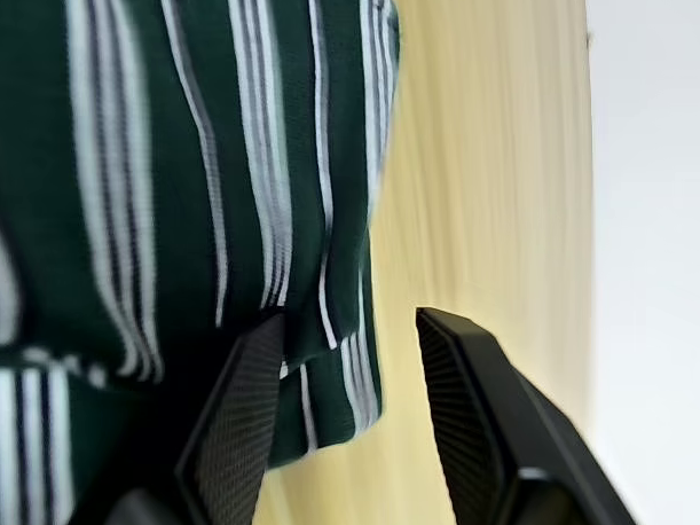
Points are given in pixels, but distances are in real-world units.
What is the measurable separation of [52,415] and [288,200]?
7.0 cm

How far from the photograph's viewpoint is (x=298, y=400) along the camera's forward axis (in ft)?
0.345

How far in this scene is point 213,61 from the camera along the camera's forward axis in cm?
8.2

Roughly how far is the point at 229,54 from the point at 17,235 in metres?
0.058

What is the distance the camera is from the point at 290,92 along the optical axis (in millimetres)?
97

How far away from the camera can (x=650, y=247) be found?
0.508 metres

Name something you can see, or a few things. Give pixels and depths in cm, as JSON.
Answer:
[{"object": "striped hem", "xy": [340, 353], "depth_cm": 11.1}]

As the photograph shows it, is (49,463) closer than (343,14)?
Yes

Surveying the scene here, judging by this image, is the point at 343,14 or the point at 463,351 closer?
the point at 463,351

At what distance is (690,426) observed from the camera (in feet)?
1.649

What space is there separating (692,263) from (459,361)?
62.0 cm

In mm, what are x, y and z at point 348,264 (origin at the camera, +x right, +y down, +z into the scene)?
(0, 1, 112)

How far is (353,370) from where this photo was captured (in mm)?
115

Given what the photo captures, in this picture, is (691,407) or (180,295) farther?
(691,407)

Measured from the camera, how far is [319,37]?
0.336 feet

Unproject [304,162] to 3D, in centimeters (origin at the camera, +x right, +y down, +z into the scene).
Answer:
(-1.3, -2.8, 10.1)

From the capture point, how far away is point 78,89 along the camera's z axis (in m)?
0.066

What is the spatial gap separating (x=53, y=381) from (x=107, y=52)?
0.064m
